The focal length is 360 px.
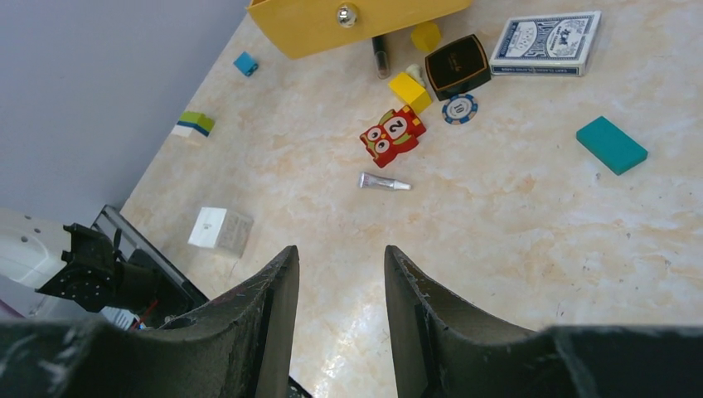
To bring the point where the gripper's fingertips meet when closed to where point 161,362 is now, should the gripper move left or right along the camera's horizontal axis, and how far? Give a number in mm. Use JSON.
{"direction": "left", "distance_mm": 19}

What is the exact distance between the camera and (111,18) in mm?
652

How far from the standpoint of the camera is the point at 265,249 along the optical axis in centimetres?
46.9

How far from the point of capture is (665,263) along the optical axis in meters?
0.263

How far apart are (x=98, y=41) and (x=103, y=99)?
0.339ft

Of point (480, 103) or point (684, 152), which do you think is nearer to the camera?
point (684, 152)

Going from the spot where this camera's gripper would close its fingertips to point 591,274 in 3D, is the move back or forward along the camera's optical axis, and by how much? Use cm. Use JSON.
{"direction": "forward", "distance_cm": 13.4}

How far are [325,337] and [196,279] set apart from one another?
241 millimetres

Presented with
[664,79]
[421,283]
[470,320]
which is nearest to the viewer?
[470,320]

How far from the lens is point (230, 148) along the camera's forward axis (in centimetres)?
60.2

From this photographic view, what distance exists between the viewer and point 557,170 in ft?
1.072

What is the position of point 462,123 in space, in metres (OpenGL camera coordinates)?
(0.122, 0.087, -0.396)

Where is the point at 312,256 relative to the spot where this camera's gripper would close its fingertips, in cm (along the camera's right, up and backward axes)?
(-4.2, -4.5, -27.8)

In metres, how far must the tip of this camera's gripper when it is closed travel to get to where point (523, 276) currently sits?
0.223

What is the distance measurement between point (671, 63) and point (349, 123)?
0.334 m

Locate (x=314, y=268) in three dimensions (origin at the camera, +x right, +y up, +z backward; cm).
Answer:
(-4.3, -7.8, -41.9)

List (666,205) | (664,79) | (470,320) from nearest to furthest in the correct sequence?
(470,320)
(666,205)
(664,79)

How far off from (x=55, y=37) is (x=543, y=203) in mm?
786

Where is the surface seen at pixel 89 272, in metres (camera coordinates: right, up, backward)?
(-0.318, -0.086, -0.431)

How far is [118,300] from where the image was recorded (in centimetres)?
48.1

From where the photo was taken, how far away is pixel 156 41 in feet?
2.357

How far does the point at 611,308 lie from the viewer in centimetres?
26.8

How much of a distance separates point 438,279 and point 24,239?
1.456 ft

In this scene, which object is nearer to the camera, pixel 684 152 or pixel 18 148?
pixel 684 152

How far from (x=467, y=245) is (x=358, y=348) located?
14.7cm

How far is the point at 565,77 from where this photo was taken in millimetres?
358

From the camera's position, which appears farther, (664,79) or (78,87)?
(78,87)
